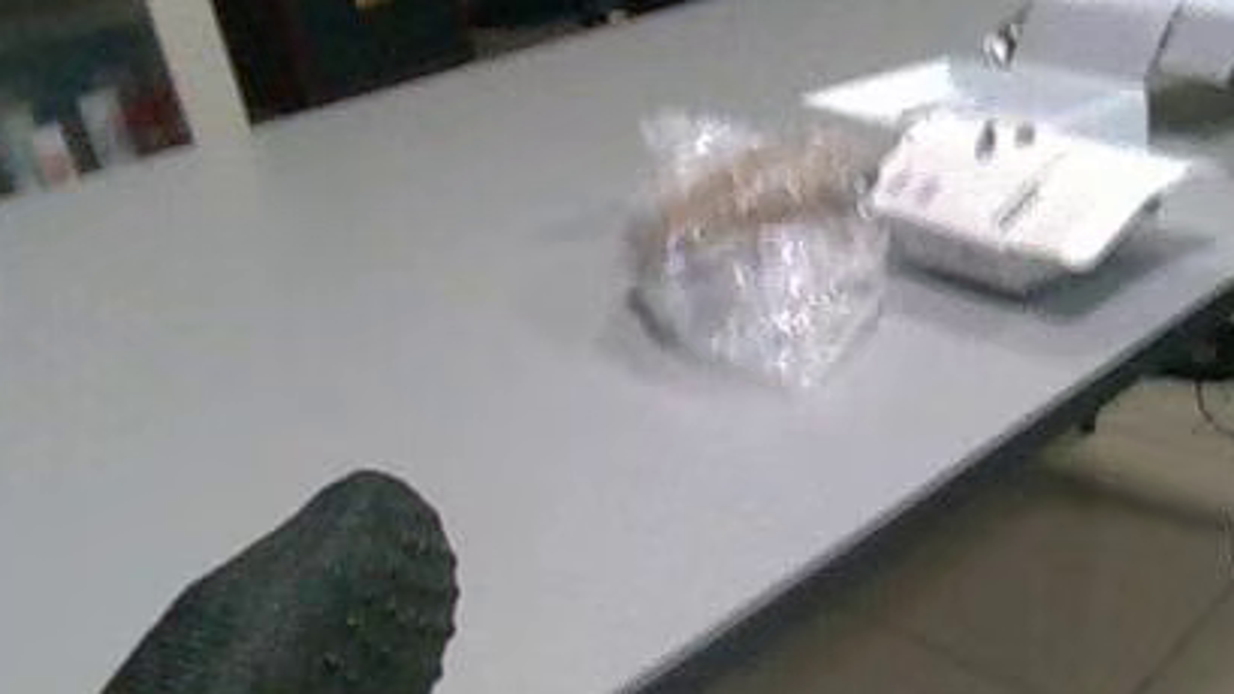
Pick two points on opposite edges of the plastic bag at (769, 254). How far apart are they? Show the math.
True size ≈ 10.0 cm
Opposite edges: (630, 237), (885, 269)
Size in the image = √((885 − 630)² + (269 − 237)²) = 257 px
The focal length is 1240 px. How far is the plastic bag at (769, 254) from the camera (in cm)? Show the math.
Distance from the camera = focal length × true size ÷ size in the image = 1240 × 10.0 ÷ 257 = 48.2 cm
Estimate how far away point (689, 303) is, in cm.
45.9
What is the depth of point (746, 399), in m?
0.419
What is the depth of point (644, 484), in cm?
37.9
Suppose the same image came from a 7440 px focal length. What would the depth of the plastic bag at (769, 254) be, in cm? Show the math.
Distance from the camera = focal length × true size ÷ size in the image = 7440 × 10.0 ÷ 257 = 289.5 cm
